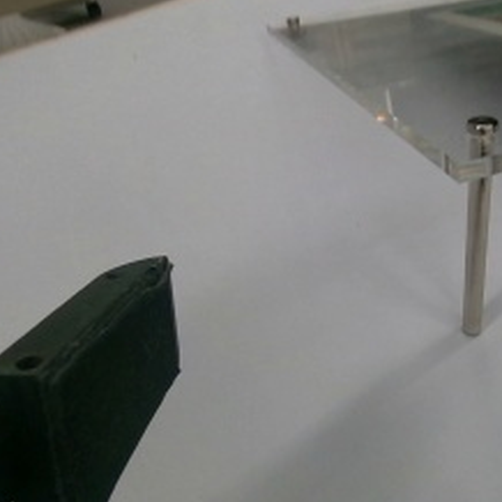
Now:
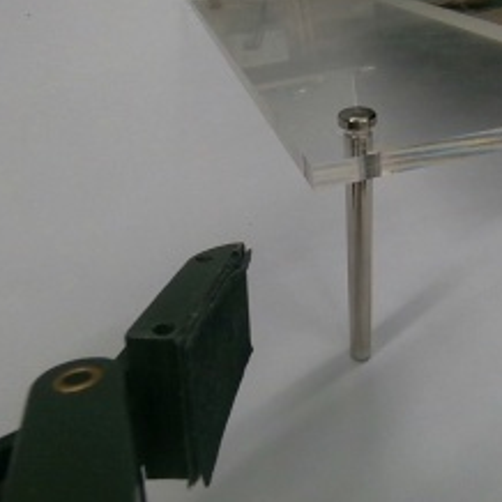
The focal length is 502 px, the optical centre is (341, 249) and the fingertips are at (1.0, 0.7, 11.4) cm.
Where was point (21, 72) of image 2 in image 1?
[138, 107]
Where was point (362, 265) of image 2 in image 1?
[477, 249]
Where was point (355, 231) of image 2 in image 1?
[475, 220]
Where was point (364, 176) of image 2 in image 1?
[490, 173]
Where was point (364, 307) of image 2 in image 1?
[478, 287]
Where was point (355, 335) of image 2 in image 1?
[468, 312]
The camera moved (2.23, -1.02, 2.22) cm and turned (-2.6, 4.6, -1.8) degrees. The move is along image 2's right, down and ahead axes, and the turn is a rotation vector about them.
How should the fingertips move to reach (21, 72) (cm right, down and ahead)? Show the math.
Match in image 1: (138, 107)
Lens distortion: small
Corrected for the turn = (138, 107) rotated by (2.6, -4.6, 1.8) degrees = (91, 69)
Parallax in x = 91 - 21 = 70 px
Pixels from centre = 91 - 341 = -250 px
Depth = (focal length × move right - pixels from centre × move ahead) / parallax = (502 × 2.23 - (-250) × 2.22) / 70 = (1119.46 - (-555)) / 70 = 1674.46 / 70 = 23.9 cm
Right of the camera ≈ -15.4 cm
Down from the camera ≈ -8.6 cm
Offset = (right, down, depth) - fingertips = (-15.4, -8.6, 23.9) - (1.0, 0.7, 11.4) = (-16.4, -9.3, 12.5) cm
Between the fingers? no
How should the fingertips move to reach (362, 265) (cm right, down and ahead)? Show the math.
Match in image 1: (477, 249)
Lens distortion: small
Corrected for the turn = (477, 249) rotated by (2.6, -4.6, 1.8) degrees = (435, 230)
Parallax in x = 435 - 362 = 73 px
Pixels from centre = 435 - 341 = 94 px
Depth = (focal length × move right - pixels from centre × move ahead) / parallax = (502 × 2.23 - 94 × 2.22) / 73 = (1119.46 - 208.68) / 73 = 910.78 / 73 = 12.5 cm
Right of the camera = (x - centre x) × depth / focal length = (362 - 341) × 12.5 / 502 = 0.5 cm
Down from the camera = (y - centre y) × depth / focal length = (265 - 249) × 12.5 / 502 = 0.4 cm
Offset = (right, down, depth) - fingertips = (0.5, 0.4, 12.5) - (1.0, 0.7, 11.4) = (-0.5, -0.3, 1.1) cm
Between the fingers? maybe
